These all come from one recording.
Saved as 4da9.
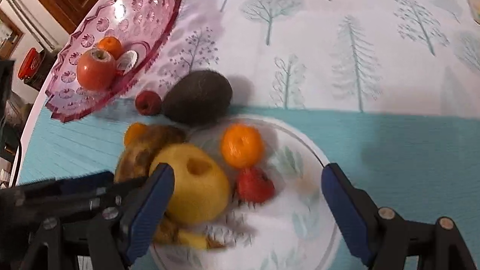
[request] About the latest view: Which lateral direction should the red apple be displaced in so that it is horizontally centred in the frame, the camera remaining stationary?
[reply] right
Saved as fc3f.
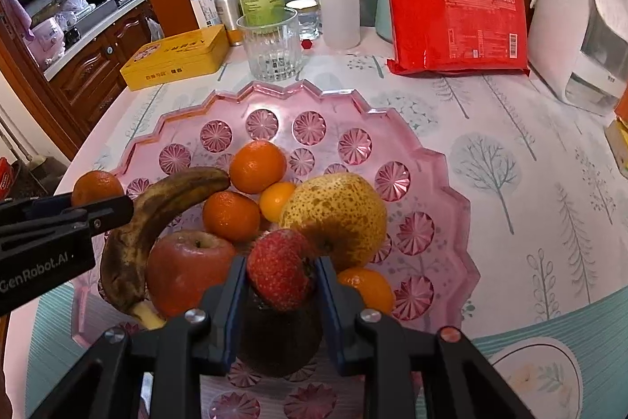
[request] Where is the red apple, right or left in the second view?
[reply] left
